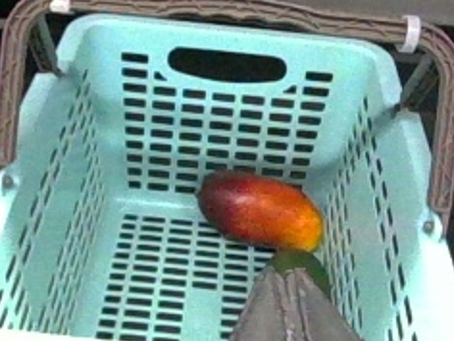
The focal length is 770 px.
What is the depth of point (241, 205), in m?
0.705
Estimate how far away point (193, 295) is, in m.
0.671
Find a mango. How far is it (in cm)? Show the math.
Position in the image: (260, 212)
Edges: (200, 196), (323, 226)
Apparent size = sqrt((323 - 200)**2 + (226 - 196)**2) = 127 px
Actual size ~ 11.8 cm
Distance from the camera = focal length * actual size / apparent size = 770 * 11.8 / 127 = 71.5 cm
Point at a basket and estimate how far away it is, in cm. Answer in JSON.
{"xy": [424, 340], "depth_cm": 44.0}
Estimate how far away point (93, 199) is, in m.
0.709
